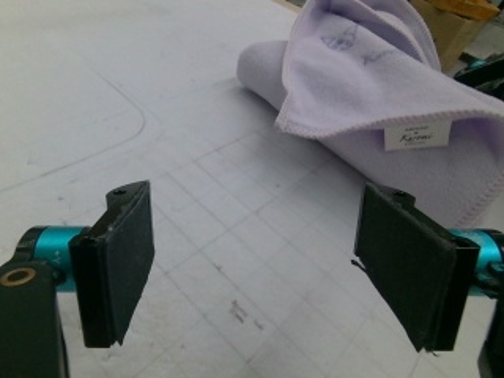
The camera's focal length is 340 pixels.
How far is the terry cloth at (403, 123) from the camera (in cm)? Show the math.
Real size ≈ 17.5 cm
Opposite edges: (296, 20), (487, 205)
Size in the image = √((487 − 296)² + (205 − 20)²) = 266 px
Depth = focal length × real size / size in the image = 340 × 17.5 / 266 = 22.4 cm
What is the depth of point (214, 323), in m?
0.134
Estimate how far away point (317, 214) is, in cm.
19.0
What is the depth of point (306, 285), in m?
0.155
